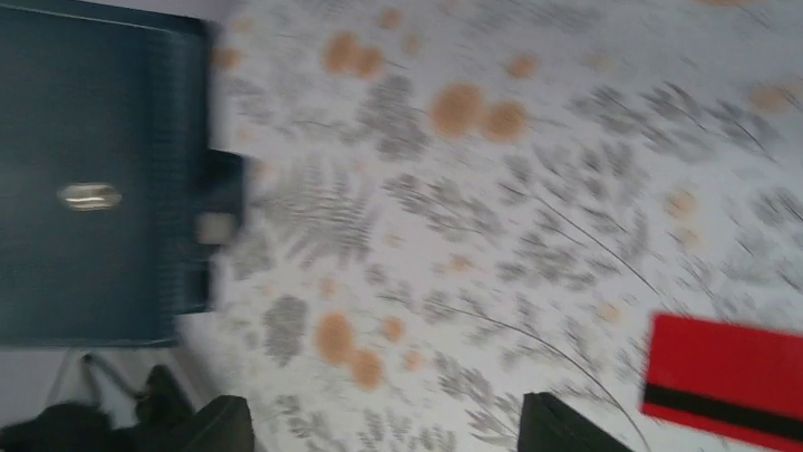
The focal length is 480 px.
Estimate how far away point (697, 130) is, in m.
0.248
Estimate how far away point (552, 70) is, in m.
0.302
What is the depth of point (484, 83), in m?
0.331
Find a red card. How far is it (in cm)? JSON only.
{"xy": [745, 383], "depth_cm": 21.9}
